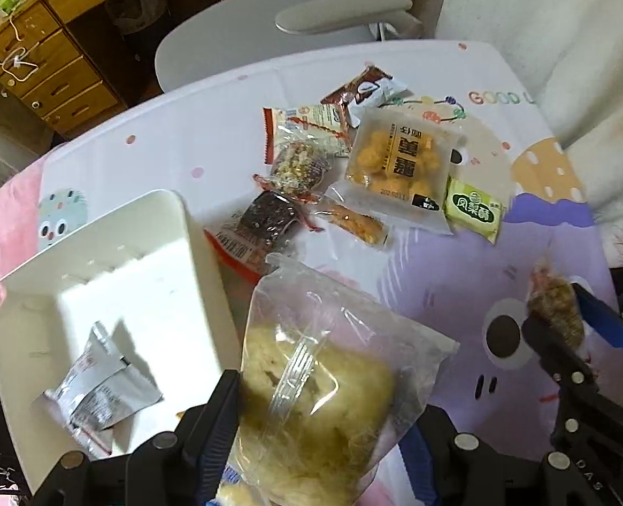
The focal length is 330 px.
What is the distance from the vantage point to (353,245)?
11.40 inches

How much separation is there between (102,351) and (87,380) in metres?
0.032

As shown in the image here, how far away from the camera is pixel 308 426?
0.092 meters

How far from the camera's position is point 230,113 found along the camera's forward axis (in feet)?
1.093

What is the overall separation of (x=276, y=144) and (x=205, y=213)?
0.095m

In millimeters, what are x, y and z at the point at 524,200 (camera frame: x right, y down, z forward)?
(227, -64, 297)

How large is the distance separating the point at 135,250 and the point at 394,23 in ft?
1.801

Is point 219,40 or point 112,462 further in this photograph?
point 219,40

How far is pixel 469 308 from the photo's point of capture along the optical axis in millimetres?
271

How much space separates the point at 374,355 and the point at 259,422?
0.147 ft

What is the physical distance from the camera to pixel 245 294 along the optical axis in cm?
28.1

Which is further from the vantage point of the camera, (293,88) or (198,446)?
(293,88)

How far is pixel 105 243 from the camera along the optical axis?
0.246 m

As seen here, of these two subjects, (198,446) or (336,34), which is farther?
(336,34)

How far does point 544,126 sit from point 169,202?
0.431 meters

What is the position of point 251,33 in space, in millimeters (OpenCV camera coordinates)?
(-133, -507, 621)

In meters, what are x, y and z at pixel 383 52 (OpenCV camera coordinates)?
(0.088, -0.255, 0.352)

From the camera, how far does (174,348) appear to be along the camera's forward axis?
27.1cm

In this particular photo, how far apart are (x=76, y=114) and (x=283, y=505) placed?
1472mm

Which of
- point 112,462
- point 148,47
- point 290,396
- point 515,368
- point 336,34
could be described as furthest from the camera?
point 148,47

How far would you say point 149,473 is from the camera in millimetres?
57

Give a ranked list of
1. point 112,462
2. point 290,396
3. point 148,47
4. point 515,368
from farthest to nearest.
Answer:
point 148,47, point 515,368, point 290,396, point 112,462

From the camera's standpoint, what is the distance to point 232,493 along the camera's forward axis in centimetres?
19.3
